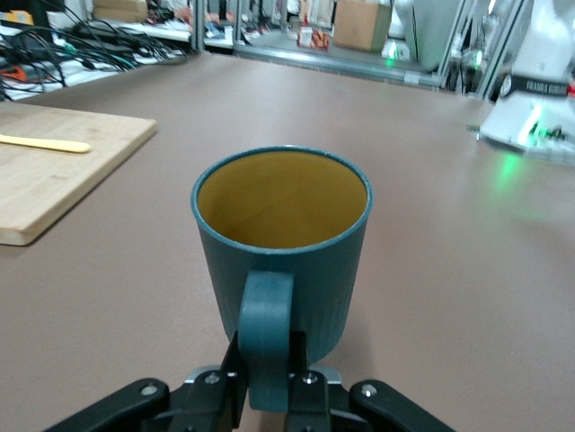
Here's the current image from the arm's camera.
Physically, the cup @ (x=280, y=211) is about 4.4 in in length.
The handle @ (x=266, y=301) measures 0.7 in across.
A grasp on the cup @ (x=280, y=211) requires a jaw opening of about 2.7 in.
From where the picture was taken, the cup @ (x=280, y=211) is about 7.8 in away.
